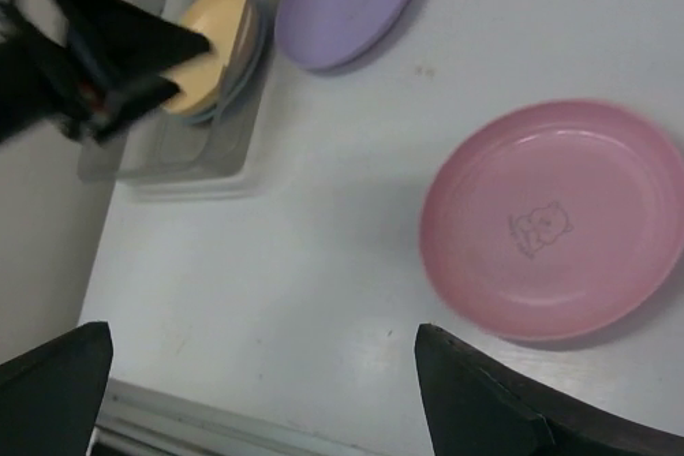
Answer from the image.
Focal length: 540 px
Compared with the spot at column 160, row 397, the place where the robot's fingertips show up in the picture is higher.
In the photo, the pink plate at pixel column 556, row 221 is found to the right of the gripper.
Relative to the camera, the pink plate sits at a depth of 0.427 meters.
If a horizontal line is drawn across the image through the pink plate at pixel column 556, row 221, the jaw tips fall below it.
